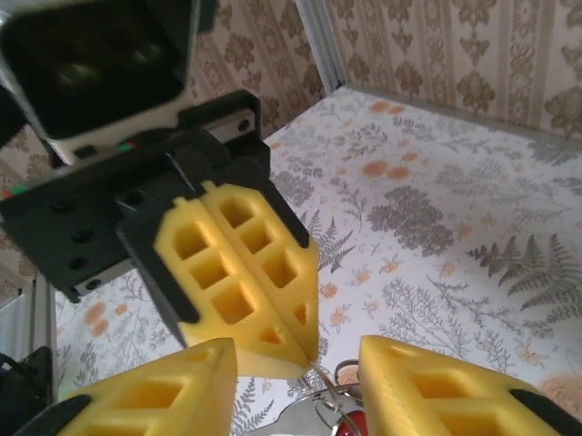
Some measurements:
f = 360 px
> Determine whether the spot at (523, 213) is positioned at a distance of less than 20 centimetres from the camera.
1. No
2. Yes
1
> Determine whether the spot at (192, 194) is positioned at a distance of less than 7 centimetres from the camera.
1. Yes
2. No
2
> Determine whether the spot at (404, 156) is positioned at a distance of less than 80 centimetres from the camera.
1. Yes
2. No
1
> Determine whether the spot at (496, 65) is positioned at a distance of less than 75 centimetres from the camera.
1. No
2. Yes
2
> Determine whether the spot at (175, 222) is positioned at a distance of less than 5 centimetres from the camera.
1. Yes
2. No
2
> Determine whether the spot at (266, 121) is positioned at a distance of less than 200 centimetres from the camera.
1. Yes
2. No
1
